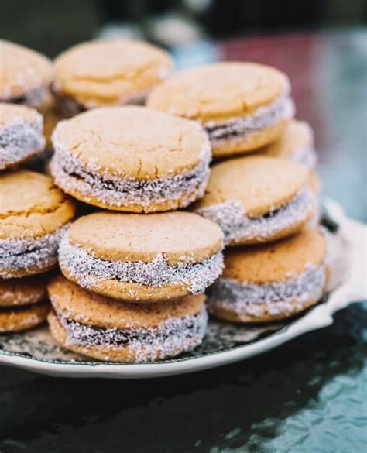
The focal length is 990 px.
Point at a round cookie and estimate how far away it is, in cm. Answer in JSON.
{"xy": [142, 255], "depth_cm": 34.3}
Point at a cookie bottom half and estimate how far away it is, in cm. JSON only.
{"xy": [130, 338], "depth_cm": 36.1}
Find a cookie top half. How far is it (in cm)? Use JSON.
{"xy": [132, 142], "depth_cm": 37.3}
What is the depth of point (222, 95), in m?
0.410
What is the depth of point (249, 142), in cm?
40.9
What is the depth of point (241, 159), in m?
0.413
